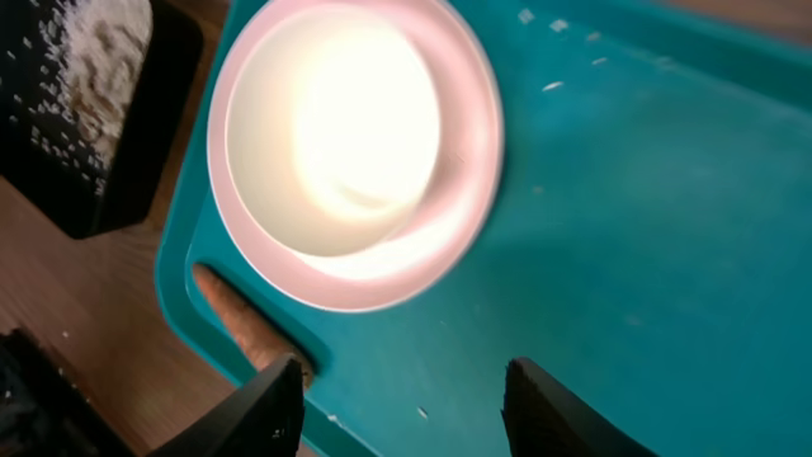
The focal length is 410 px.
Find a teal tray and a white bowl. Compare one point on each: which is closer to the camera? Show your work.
Teal tray: at (629, 278), depth ≈ 19.6 cm
White bowl: at (334, 116), depth ≈ 24.0 cm
Depths: 19.6 < 24.0
Answer: teal tray
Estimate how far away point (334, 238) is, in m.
0.22
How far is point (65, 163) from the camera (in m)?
0.36
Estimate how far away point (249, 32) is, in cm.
24.4
